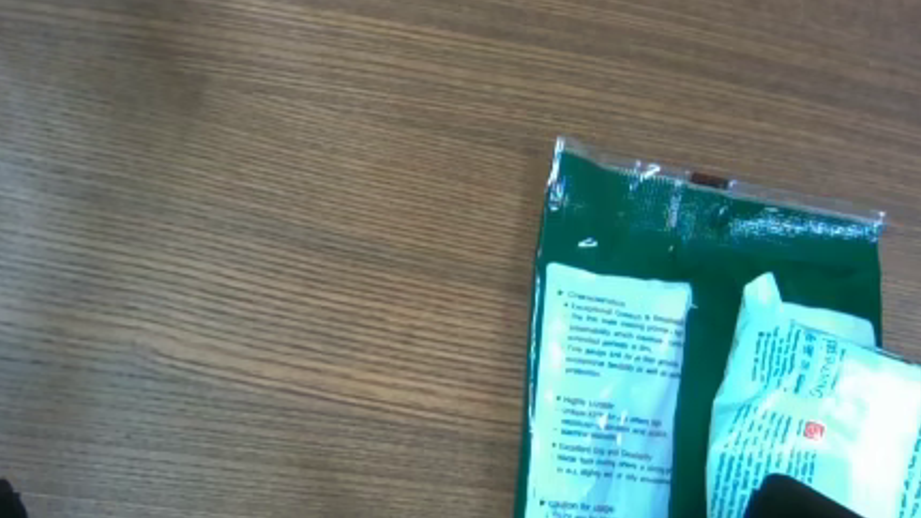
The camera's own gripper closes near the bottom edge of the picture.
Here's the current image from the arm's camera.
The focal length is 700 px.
How far forward of the tool tip is the green packet, along the tool axis? The forward distance from the fingertips along the approach axis to the green packet is 15.6 centimeters.
does the gripper's pointing line pass within 4 centimeters of the green packet
(yes/no) no
